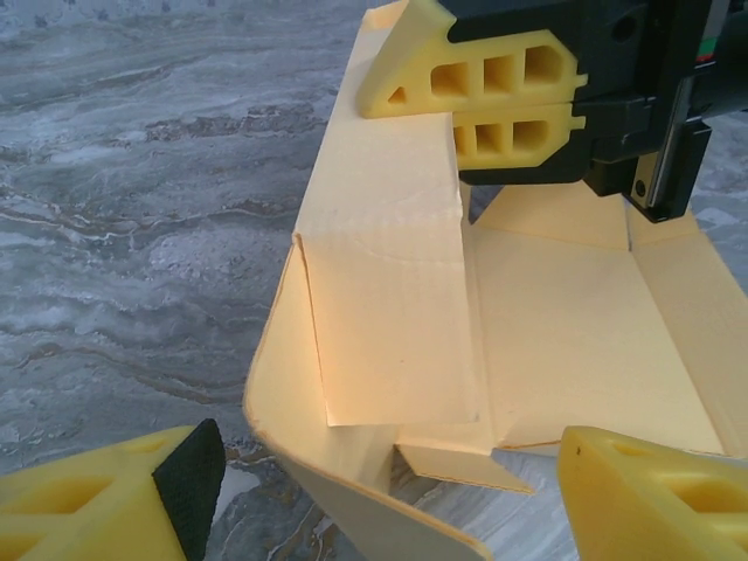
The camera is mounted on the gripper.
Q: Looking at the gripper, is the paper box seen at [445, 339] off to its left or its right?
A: right
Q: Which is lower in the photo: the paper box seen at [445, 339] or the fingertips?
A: the fingertips
